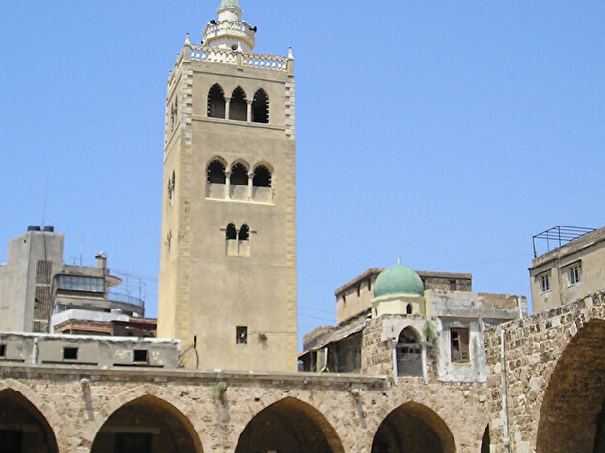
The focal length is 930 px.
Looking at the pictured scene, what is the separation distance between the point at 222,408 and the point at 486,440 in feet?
27.8

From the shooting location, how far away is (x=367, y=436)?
23503mm

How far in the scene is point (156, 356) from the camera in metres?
27.5

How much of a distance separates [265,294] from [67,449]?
416 inches

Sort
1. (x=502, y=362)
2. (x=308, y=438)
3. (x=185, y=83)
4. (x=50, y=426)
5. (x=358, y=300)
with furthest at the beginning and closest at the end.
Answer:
(x=358, y=300)
(x=185, y=83)
(x=308, y=438)
(x=50, y=426)
(x=502, y=362)

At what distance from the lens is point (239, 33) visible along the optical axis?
34.7 meters

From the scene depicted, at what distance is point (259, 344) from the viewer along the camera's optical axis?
29993mm

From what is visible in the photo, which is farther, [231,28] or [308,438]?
[231,28]

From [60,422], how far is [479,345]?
13.7 meters

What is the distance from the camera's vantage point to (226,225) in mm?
30684

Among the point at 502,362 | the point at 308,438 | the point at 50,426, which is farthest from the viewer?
the point at 308,438

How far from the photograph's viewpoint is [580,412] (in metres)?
13.6

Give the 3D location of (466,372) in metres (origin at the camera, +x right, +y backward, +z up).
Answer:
(5.07, -28.80, -4.51)

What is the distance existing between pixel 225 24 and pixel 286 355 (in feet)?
42.5

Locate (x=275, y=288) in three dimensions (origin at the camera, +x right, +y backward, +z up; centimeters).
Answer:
(-91, -3065, -205)

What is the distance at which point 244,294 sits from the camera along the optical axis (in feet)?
99.3

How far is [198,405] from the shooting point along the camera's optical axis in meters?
22.4

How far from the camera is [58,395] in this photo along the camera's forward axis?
70.4 ft

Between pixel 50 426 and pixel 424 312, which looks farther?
pixel 424 312

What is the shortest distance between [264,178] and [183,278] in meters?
4.77

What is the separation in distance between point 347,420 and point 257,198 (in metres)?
10.3

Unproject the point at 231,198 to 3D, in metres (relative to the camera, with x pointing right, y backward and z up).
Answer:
(-2.41, -31.15, 0.94)

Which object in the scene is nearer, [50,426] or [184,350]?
[50,426]
